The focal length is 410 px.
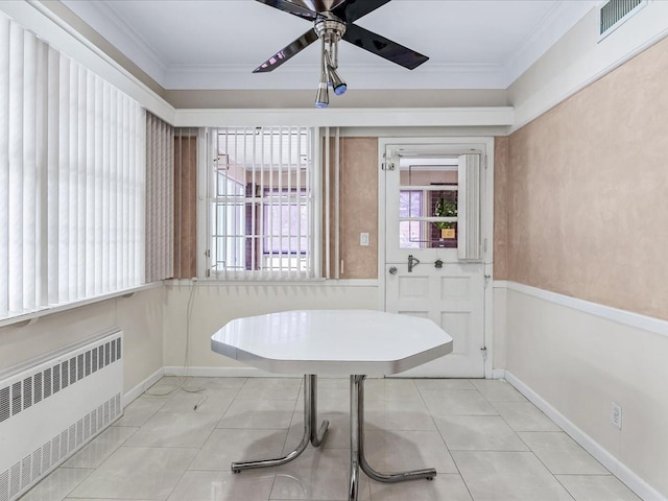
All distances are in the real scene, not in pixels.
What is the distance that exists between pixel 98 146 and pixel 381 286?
2.34 m

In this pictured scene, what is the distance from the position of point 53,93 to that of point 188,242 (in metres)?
1.67

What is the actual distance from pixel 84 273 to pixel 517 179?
3157 mm

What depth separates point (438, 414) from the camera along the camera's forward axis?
2771 mm

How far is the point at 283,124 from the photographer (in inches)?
134

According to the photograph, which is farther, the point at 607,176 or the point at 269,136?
the point at 269,136

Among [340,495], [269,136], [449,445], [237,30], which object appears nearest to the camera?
[340,495]

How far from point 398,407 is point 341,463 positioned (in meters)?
0.85

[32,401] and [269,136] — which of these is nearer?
[32,401]

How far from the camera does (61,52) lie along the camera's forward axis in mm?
2070

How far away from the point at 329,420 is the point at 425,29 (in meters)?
2.76

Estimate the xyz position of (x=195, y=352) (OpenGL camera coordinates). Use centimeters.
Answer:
(-121, -89, -356)

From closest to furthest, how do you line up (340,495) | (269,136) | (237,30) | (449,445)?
(340,495), (449,445), (237,30), (269,136)

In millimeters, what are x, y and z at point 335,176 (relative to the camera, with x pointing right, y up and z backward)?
(13, 631, -3498)

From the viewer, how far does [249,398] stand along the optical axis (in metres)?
3.06

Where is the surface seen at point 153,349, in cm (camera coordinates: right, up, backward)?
(-149, -81, -337)

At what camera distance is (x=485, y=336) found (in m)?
3.54

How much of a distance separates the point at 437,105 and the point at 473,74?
393 mm

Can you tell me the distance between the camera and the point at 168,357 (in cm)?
357

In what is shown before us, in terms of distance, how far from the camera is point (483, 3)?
256 centimetres

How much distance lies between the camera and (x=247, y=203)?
3.47 metres

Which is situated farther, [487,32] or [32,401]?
[487,32]

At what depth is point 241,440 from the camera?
2395mm
